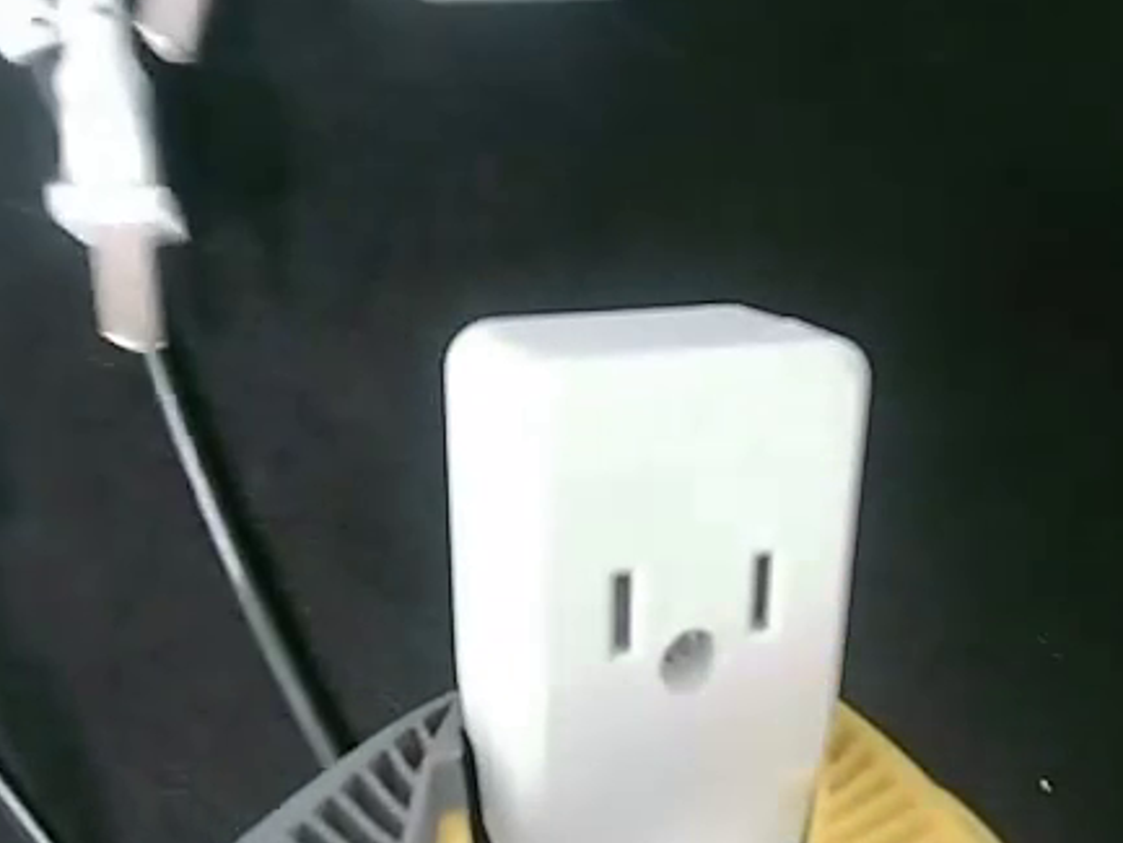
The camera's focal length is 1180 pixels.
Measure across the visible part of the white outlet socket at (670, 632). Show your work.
Actual size ≈ 3.7 cm
Opposite edges: (457, 632), (844, 632)
Size in the image = 844 − 457 = 387 px
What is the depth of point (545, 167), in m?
0.156
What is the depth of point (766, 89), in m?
0.148
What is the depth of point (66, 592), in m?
0.187
